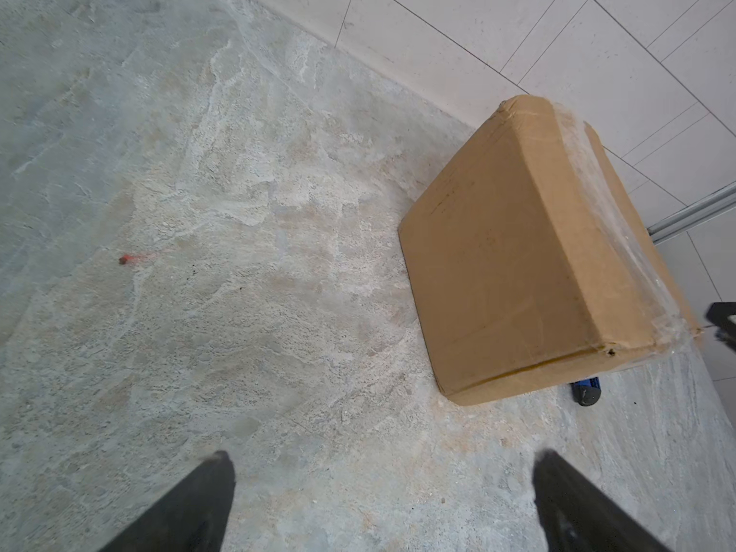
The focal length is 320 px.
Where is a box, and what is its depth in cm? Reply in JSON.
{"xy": [549, 301], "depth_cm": 19.5}
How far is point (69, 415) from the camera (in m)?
0.178
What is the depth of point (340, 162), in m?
0.355
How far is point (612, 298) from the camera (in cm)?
18.3
